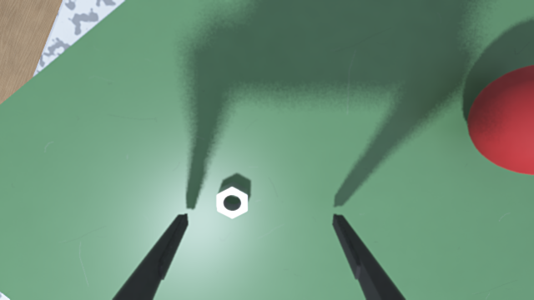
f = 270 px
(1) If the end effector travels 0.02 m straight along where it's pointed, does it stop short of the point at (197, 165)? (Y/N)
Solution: N
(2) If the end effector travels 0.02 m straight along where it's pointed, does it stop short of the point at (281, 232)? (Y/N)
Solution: N
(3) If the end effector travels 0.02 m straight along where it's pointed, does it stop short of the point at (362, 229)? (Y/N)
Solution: N
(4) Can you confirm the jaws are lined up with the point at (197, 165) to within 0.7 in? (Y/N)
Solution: N
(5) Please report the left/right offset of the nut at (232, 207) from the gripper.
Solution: left: 1.3 cm
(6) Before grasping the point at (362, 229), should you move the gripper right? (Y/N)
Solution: Y
